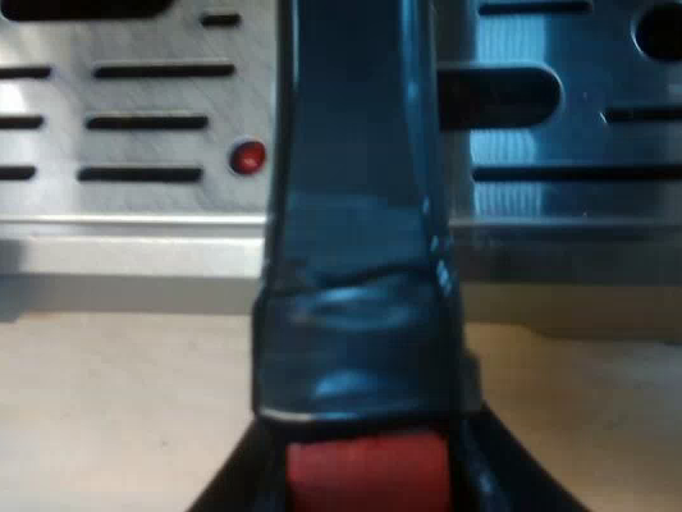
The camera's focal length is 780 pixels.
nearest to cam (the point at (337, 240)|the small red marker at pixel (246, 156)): the point at (337, 240)
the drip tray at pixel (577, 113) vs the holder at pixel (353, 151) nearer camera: the holder
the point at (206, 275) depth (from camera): 21.9 centimetres
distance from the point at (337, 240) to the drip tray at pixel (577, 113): 12.7 centimetres
